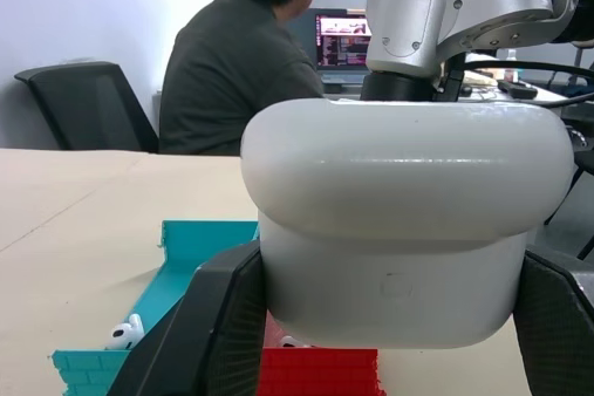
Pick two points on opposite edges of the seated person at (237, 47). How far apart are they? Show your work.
True span ≈ 27.3 cm
Edges: (173, 45), (303, 51)
Span in pixels = √((303 - 173)² + (51 - 45)²) = 130 px
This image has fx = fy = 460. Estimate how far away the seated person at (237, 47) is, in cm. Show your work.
Distance from the camera = focal length · true span / span in pixels = 460 · 27.3 / 130 = 96.6 cm
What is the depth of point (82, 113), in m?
0.896
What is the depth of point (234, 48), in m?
0.897
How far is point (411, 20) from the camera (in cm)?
27.4
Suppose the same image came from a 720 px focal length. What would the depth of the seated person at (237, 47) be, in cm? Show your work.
Distance from the camera = focal length · true span / span in pixels = 720 · 27.3 / 130 = 151.2 cm
